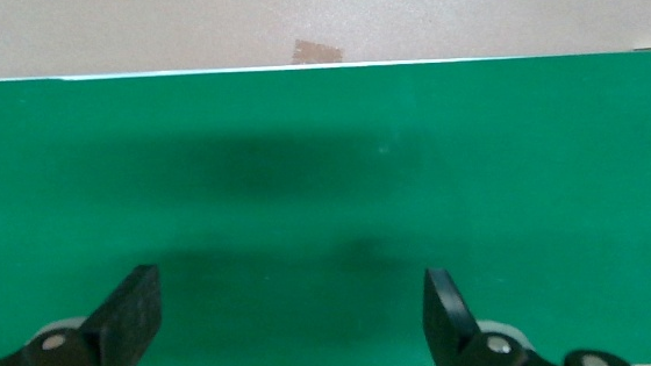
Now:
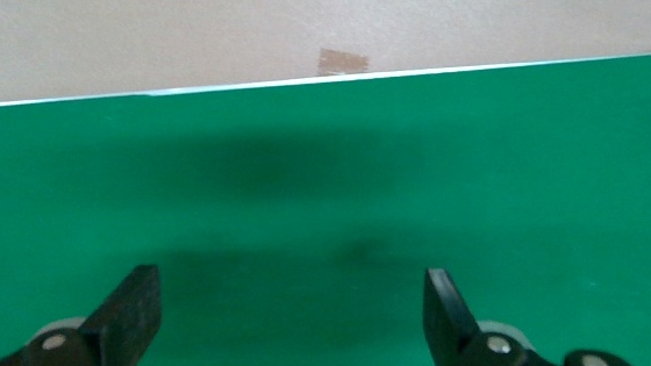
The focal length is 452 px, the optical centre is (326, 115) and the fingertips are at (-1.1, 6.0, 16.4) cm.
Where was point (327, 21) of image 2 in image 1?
[303, 12]
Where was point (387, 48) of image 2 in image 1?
[362, 41]
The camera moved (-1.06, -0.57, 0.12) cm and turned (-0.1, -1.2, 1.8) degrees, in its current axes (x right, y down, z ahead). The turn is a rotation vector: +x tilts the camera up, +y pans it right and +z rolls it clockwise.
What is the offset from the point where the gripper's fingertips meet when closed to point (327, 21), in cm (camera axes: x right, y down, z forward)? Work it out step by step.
Same point in image 1: (303, 12)
Lens distortion: small
Corrected for the turn = (303, 12) rotated by (0.1, 1.2, -1.8) degrees = (309, 12)
Parallax in x = 309 - 327 = -18 px
Pixels from centre = 309 - 326 = -17 px
Depth = (focal length × move right - pixels from centre × move ahead) / parallax = (452 × (-1.06) - (-17) × 0.12) / (-18) = (-479.12 - (-2.04)) / (-18) = -477.08 / (-18) = 26.5 cm
Right of the camera = (x - centre x) × depth / focal length = (327 - 326) × 26.5 / 452 = 0.1 cm
Down from the camera = (y - centre y) × depth / focal length = (21 - 115) × 26.5 / 452 = -5.5 cm
From the fingertips = (right, down, depth) - fingertips = (0.1, -5.5, 26.5) - (-1.1, 6.0, 16.4) = (1.2, -11.5, 10.1) cm
Is that point where the fingertips would close? no
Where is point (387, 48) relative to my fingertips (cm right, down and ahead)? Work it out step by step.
Same point in image 1: (362, 41)
Lens distortion: small
Corrected for the turn = (362, 41) rotated by (0.1, 1.2, -1.8) degrees = (369, 39)
Parallax in x = 369 - 387 = -18 px
Pixels from centre = 369 - 326 = 43 px
Depth = (focal length × move right - pixels from centre × move ahead) / parallax = (452 × (-1.06) - 43 × 0.12) / (-18) = (-479.12 - 5.16) / (-18) = -484.28 / (-18) = 26.9 cm
Right of the camera = (x - centre x) × depth / focal length = (387 - 326) × 26.9 / 452 = 3.6 cm
Down from the camera = (y - centre y) × depth / focal length = (48 - 115) × 26.9 / 452 = -4.0 cm
From the fingertips = (right, down, depth) - fingertips = (3.6, -4.0, 26.9) - (-1.1, 6.0, 16.4) = (4.7, -10.0, 10.5) cm
Is that point where the fingertips would close? no
